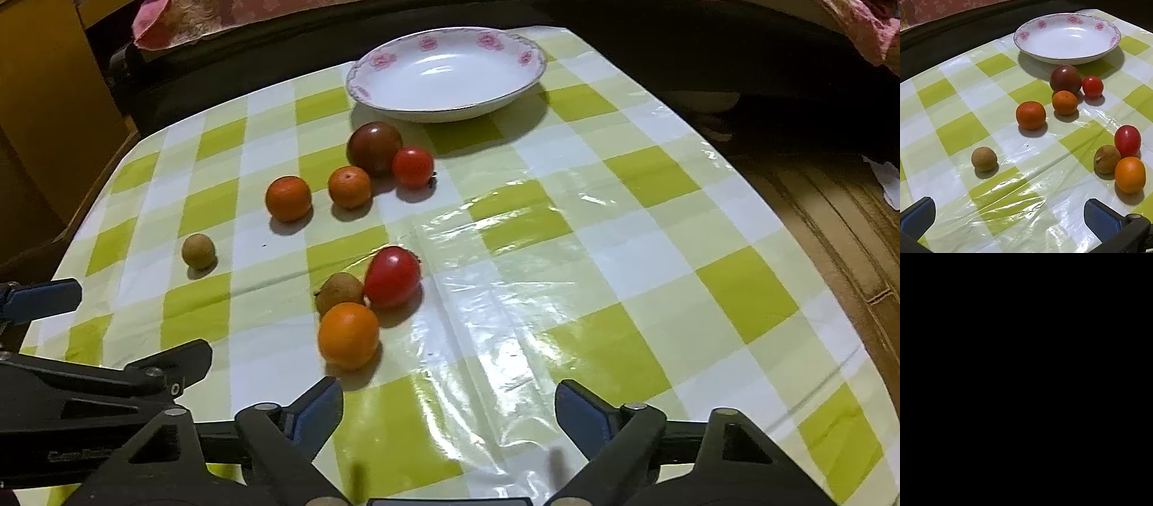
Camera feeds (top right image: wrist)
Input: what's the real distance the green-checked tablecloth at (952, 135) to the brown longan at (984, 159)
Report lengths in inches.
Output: Straight line: 3.0 inches.
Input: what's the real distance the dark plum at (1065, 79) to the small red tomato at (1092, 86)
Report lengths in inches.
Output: Straight line: 1.4 inches.
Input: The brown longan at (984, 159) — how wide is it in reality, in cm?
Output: Approximately 2.6 centimeters.
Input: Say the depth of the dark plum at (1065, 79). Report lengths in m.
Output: 0.278 meters, roughly.
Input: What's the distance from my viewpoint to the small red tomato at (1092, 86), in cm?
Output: I'd estimate 27.6 centimeters.
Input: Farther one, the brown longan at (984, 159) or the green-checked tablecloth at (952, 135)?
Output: The more distant is the green-checked tablecloth.
